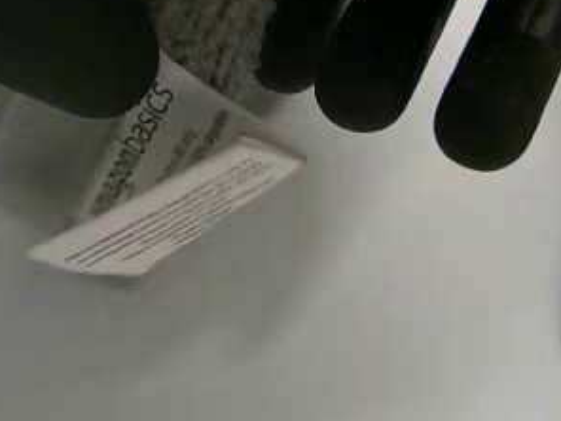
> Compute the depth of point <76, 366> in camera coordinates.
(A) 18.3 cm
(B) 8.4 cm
A
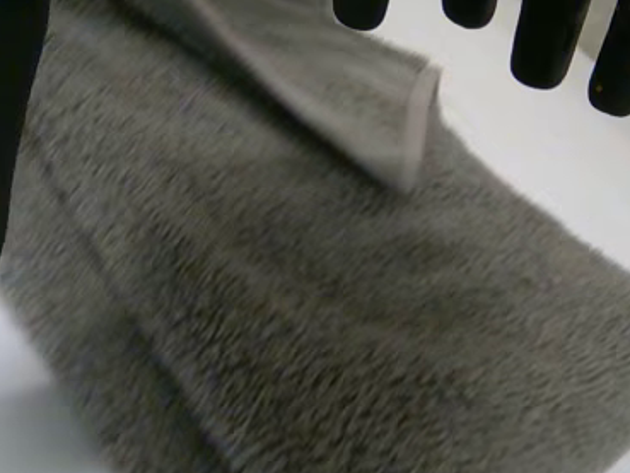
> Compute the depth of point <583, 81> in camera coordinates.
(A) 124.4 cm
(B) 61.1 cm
B
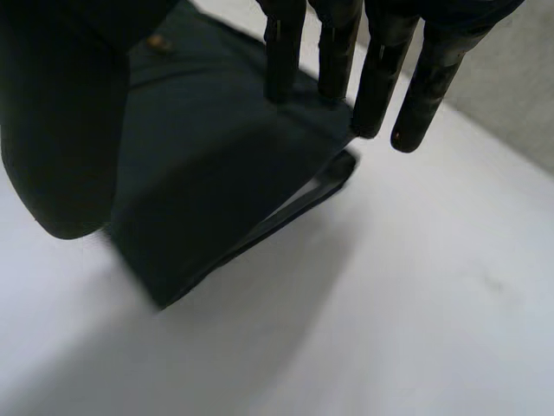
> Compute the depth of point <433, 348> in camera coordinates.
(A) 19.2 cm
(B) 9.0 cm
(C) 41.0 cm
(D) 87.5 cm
A
